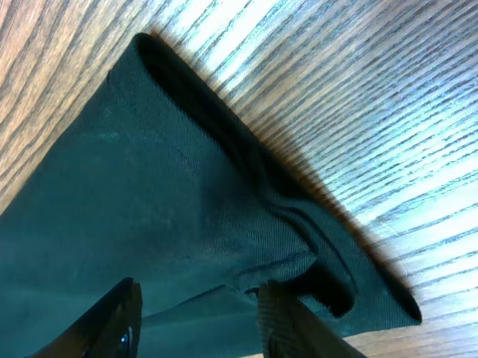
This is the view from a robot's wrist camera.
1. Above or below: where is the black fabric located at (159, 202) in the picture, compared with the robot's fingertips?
The black fabric located at (159, 202) appears above the robot's fingertips in the picture.
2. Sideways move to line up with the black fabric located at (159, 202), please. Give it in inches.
Should be 0.7 inches left.
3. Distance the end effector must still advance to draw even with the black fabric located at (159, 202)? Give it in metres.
0.066 metres in the pointing direction.
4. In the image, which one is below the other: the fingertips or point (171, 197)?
The fingertips appear below point (171, 197) in the image.
